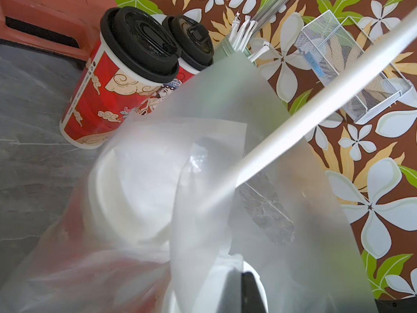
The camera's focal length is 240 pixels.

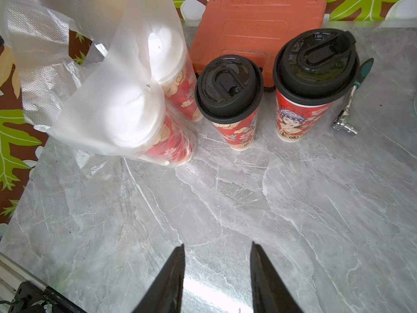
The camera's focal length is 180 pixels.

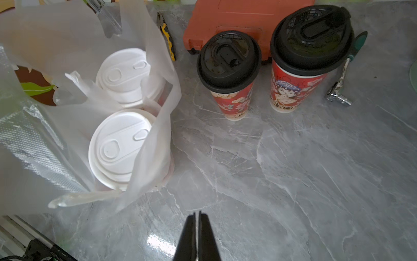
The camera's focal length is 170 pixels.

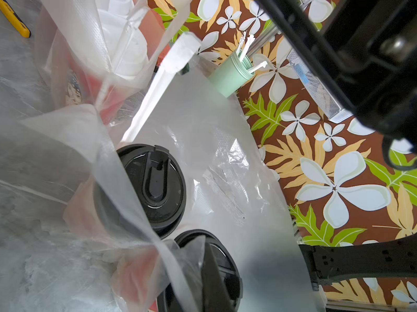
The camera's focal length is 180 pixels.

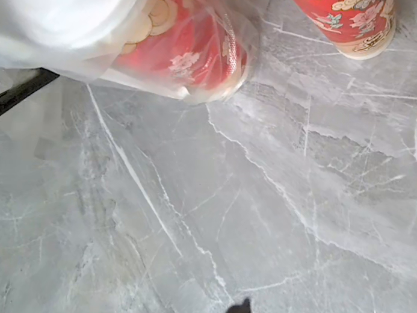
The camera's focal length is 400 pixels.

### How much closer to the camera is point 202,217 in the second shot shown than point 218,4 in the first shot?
13 in

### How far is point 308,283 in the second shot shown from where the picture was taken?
11 in

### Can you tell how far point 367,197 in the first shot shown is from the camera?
25 in

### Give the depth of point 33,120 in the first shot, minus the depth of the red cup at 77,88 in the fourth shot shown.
5 in

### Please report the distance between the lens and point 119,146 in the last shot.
18 in

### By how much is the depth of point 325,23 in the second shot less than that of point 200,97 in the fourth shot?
8 in

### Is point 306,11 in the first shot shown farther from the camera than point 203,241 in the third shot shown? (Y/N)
Y

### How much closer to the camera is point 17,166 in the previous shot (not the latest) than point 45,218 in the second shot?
10 in

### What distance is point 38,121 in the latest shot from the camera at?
20 in

